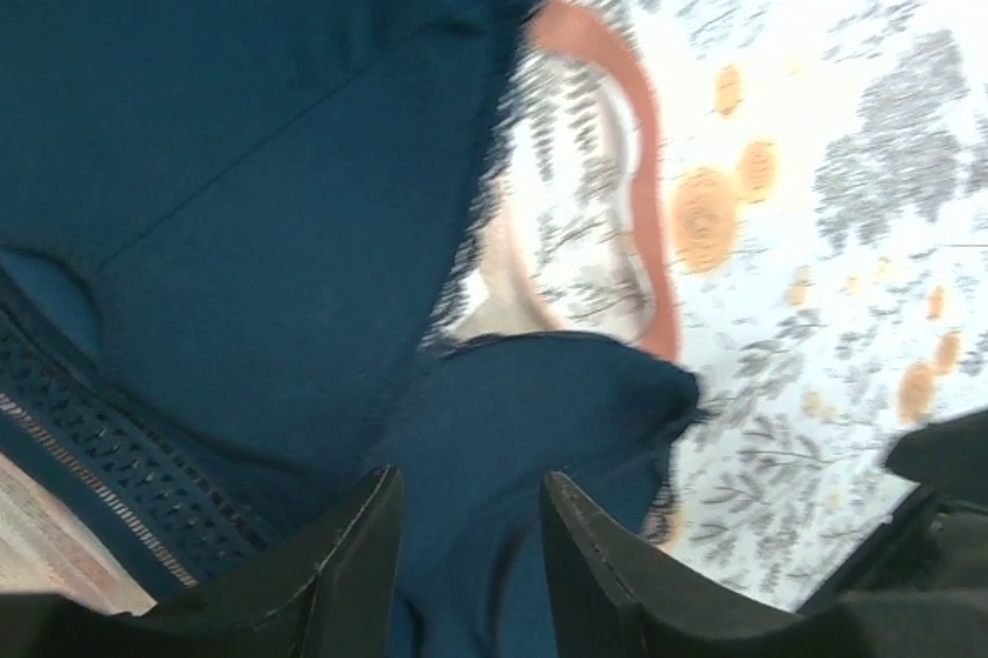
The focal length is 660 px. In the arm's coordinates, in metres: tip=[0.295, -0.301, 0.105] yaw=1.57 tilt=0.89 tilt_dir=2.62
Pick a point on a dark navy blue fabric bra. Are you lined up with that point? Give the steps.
Dark navy blue fabric bra: at (224, 215)
Spot straight below the gripper: (388, 450)
Offset right in the picture: about -0.043 m
Offset up in the picture: about 0.061 m
Picture right, in the arm's axes = (cos(yaw), sin(yaw)) = (cos(1.57), sin(1.57)) = (0.001, 1.000)
Picture up, in the arm's axes = (-sin(yaw), cos(yaw)) = (-1.000, 0.001)
Move = offset right * picture right + offset up * picture up = -0.043 * (0.001, 1.000) + 0.061 * (-1.000, 0.001) = (-0.061, -0.043) m
New position = tip + move = (0.295, -0.301) + (-0.061, -0.043) = (0.234, -0.344) m
Length of the move = sqrt((-0.061)^2 + (-0.043)^2) = 0.075 m
Lined up (within 0.02 m)? 0.075 >= 0.02, so no
